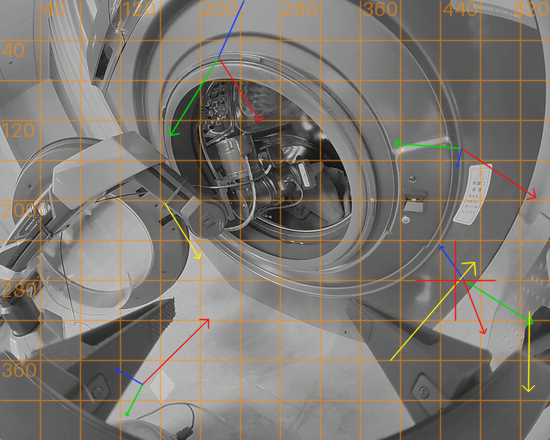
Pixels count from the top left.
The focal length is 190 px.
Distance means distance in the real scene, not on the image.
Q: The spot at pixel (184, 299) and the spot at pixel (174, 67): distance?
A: A string stretched from the spot at pixel (184, 299) to the spot at pixel (174, 67) would measure 79.5 centimeters.
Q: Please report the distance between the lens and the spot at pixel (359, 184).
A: The spot at pixel (359, 184) sits 15.2 centimeters from the camera.
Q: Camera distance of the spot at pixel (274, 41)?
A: The estimated depth of the spot at pixel (274, 41) from the camera is 10.3 centimeters.
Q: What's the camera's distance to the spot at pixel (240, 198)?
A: From the viewpoint of this photo, the spot at pixel (240, 198) is 26.7 centimeters away.
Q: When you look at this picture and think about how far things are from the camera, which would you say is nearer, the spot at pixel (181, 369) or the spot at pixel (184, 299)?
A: Of the two, the spot at pixel (181, 369) and the spot at pixel (184, 299), the one nearest the camera is the spot at pixel (181, 369).
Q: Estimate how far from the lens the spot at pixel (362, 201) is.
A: The spot at pixel (362, 201) lies at roughly 16.1 centimeters from the camera.
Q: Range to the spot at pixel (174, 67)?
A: The depth of the spot at pixel (174, 67) is 15.3 centimeters.
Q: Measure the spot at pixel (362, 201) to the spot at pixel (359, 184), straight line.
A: As the crow flies, the spot at pixel (362, 201) to the spot at pixel (359, 184) is 1.7 centimeters.
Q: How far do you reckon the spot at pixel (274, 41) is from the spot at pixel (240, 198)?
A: The distance from the spot at pixel (274, 41) to the spot at pixel (240, 198) is 20.0 centimeters.
